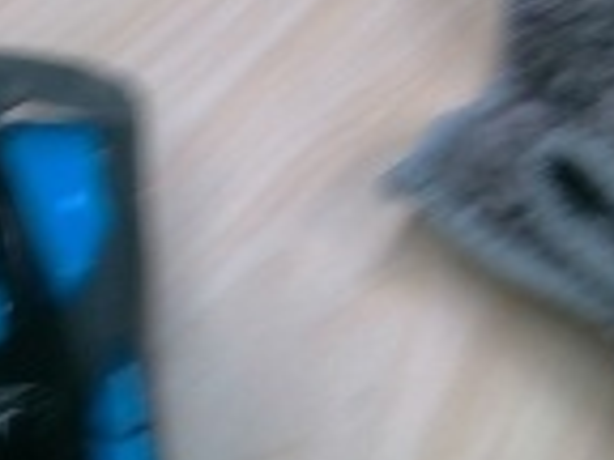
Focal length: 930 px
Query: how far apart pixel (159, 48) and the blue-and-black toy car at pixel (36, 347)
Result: I'd say 3.5 inches.
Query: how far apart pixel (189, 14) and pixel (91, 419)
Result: I'd say 4.2 inches.
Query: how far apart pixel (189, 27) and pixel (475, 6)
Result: I'd say 2.7 inches.
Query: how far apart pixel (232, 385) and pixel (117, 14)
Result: I'd say 3.5 inches.
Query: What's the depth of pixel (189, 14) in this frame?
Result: Around 8.1 inches.
